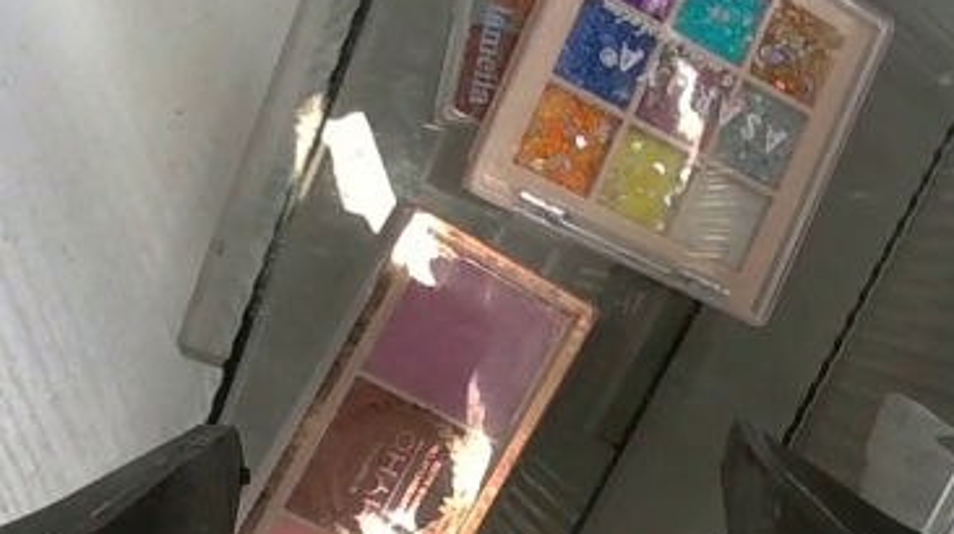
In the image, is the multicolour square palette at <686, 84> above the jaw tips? Yes.
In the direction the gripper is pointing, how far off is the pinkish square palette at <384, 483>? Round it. 3cm forward.
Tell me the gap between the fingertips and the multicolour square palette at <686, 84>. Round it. Estimated at 10cm.
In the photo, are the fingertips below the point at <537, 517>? No.
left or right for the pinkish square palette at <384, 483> From what I can see, left.
